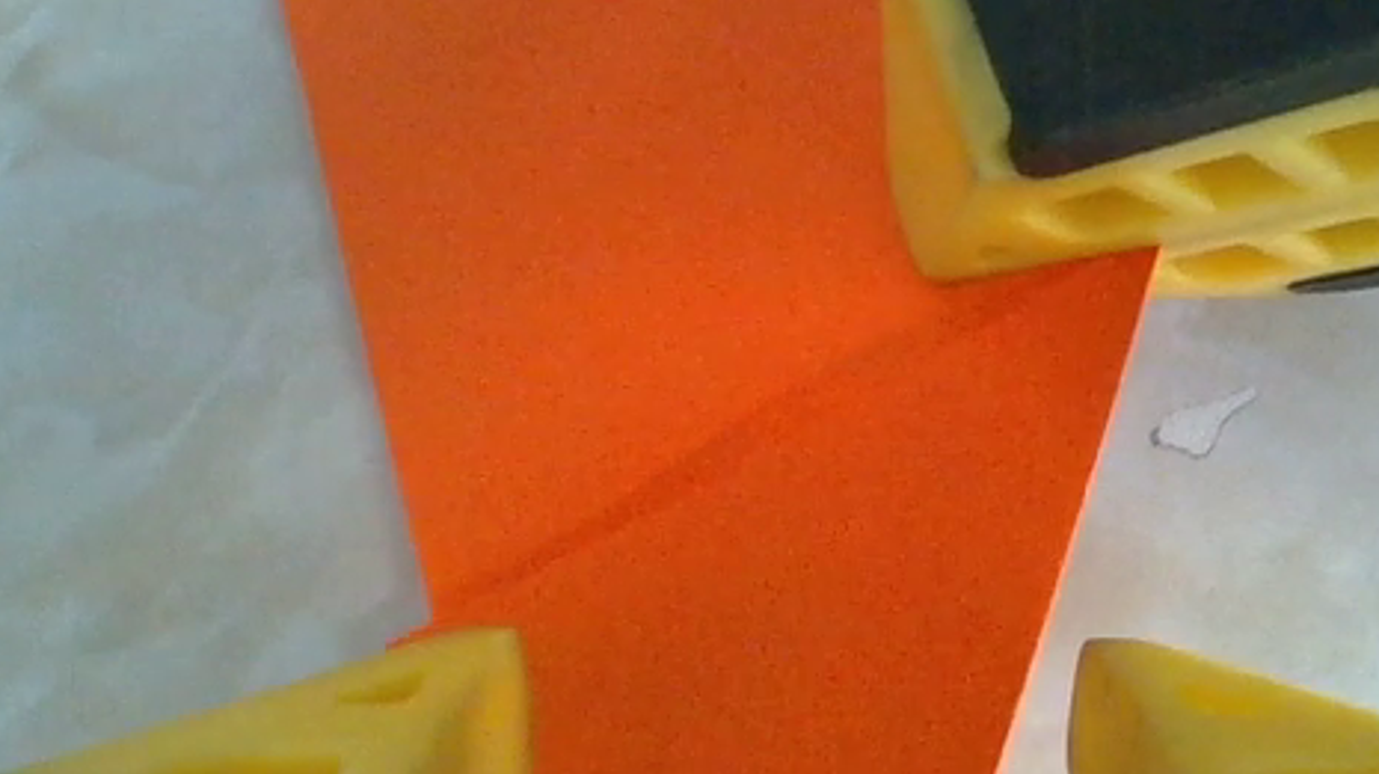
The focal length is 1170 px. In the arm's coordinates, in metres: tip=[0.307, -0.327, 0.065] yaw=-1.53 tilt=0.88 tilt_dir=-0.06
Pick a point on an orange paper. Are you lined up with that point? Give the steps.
Orange paper: pixel (763, 478)
Spot straight below the gripper: (757, 719)
Error right in the picture ≈ 0.000 m
Error up in the picture ≈ 0.028 m
Picture right, in the arm's axes = (cos(yaw), sin(yaw)) = (cos(-1.53), sin(-1.53)) = (0.041, -0.999)
Picture up, in the arm's axes = (-sin(yaw), cos(yaw)) = (0.999, 0.041)
Move = error right × picture right + error up × picture up = 0.000 × (0.041, -0.999) + 0.028 × (0.999, 0.041) = (0.028, 0.001) m
Goal = tip + move = (0.307, -0.327) + (0.028, 0.001) = (0.335, -0.326) m
Length of the move = √(0.028² + 0.001²) = 0.028 m
Lined up (within 0.02 m)? 0.028 ≥ 0.02, so no
